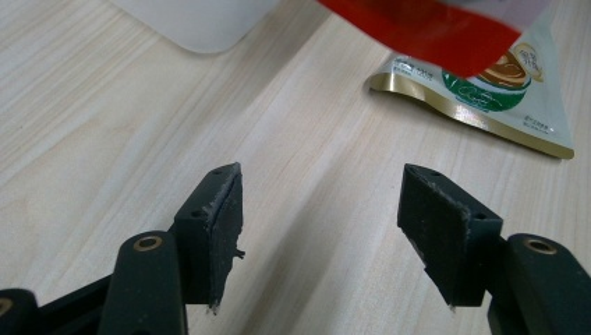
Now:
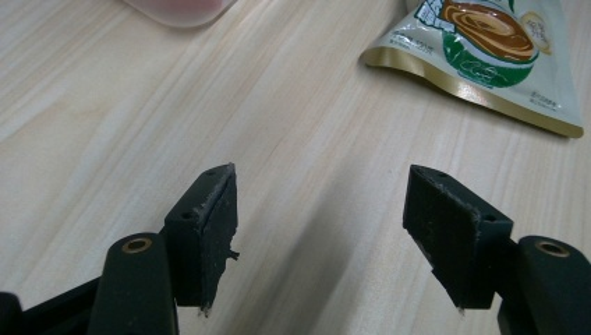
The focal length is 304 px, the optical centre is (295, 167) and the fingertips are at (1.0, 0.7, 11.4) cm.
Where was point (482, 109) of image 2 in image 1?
[479, 131]
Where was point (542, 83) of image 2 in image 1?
[535, 107]
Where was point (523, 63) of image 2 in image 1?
[516, 89]
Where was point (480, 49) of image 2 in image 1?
[476, 76]
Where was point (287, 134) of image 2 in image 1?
[299, 151]
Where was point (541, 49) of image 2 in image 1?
[533, 77]
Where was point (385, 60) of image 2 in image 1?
[388, 85]
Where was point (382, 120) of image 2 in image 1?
[386, 140]
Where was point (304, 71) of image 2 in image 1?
[314, 94]
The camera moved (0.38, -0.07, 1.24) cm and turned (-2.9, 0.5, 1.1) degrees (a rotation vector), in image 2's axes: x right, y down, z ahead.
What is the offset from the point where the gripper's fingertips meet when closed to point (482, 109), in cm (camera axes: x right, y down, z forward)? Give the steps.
Same point in image 1: (479, 131)
Lens distortion: small
Corrected for the turn = (479, 131) rotated by (2.9, -0.5, -1.1) degrees = (476, 112)
Shift in x = 476 - 482 = -6 px, too small to triangulate
Depth by eye ≈ 16.5 cm
Right of the camera ≈ 10.3 cm
Down from the camera ≈ -3.2 cm
Offset = (right, down, depth) - fingertips = (10.3, -3.2, 16.5) - (1.0, 0.7, 11.4) = (9.3, -3.9, 5.1) cm
Would closing now pinch that exact spot? no
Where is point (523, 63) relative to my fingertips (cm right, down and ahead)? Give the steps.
Same point in image 1: (516, 89)
Lens distortion: small
Corrected for the turn = (516, 89) rotated by (2.9, -0.5, -1.1) degrees = (513, 69)
Shift in x = 513 - 523 = -10 px
Pixels from centre = 513 - 295 = 218 px
Depth = (focal length * move right - pixels from centre * move ahead) / shift = (304 * 0.38 - 218 * 1.24) / (-10) = (115.52 - 270.32) / (-10) = -154.8 / (-10) = 15.5 cm
Right of the camera ≈ 11.8 cm
Down from the camera ≈ -5.4 cm
Offset = (right, down, depth) - fingertips = (11.8, -5.4, 15.5) - (1.0, 0.7, 11.4) = (10.8, -6.1, 4.1) cm
Would closing now pinch that exact spot? no
